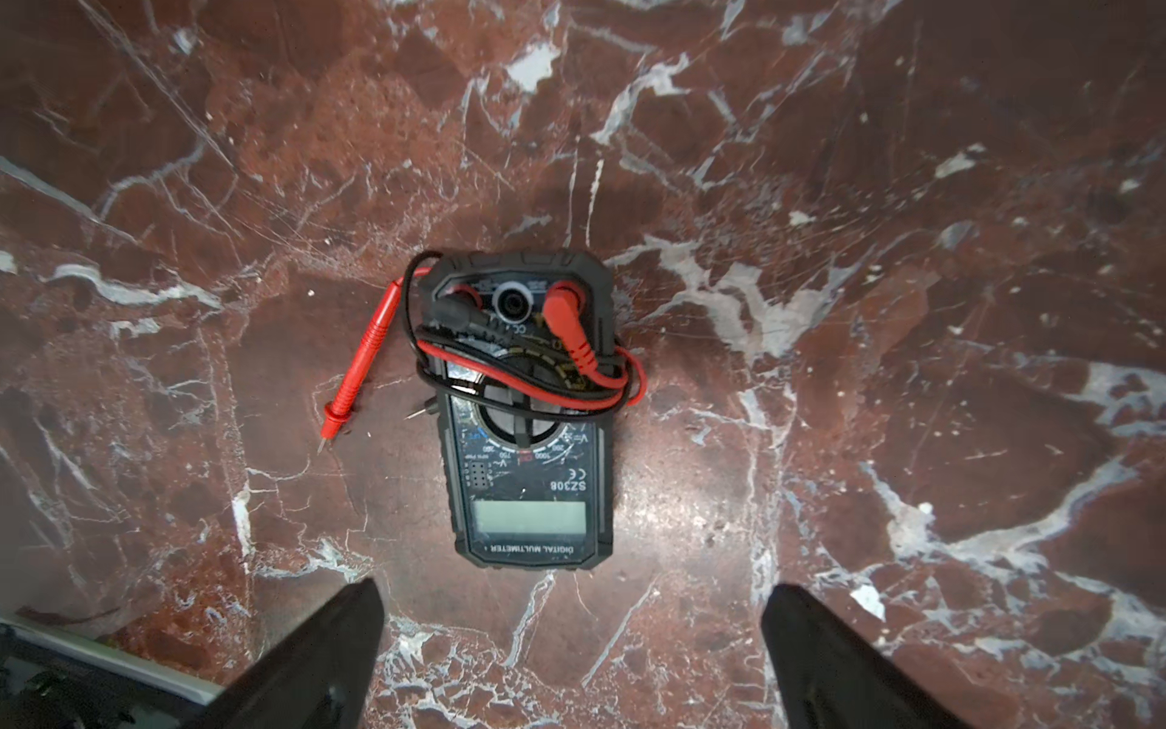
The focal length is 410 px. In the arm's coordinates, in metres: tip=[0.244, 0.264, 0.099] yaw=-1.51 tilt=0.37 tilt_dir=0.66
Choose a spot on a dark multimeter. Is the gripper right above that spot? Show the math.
Dark multimeter: at (528, 472)
Going straight down, the gripper lands at: (607, 484)
Offset right in the image ≈ -0.029 m
Offset up in the image ≈ 0.005 m
Image right, in the arm's axes = (cos(yaw), sin(yaw)) = (cos(-1.51), sin(-1.51)) = (0.061, -0.998)
Image up, in the arm's axes = (-sin(yaw), cos(yaw)) = (0.998, 0.061)
Move = offset right * image right + offset up * image up = -0.029 * (0.061, -0.998) + 0.005 * (0.998, 0.061) = (0.003, 0.029) m
New position = tip + move = (0.244, 0.264) + (0.003, 0.029) = (0.247, 0.293) m
Distance to move = sqrt(0.003^2 + 0.029^2) = 0.029 m
Lined up (within 0.02 m)? 0.029 >= 0.02, so no
